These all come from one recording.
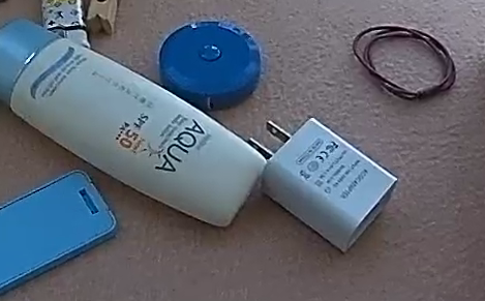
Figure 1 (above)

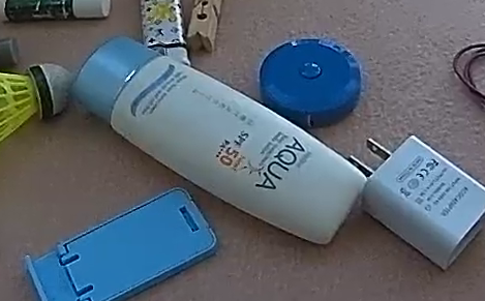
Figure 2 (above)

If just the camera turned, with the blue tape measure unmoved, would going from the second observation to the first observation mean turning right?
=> yes
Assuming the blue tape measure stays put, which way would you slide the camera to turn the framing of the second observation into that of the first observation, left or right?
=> right
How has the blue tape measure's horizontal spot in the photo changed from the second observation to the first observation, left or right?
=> left
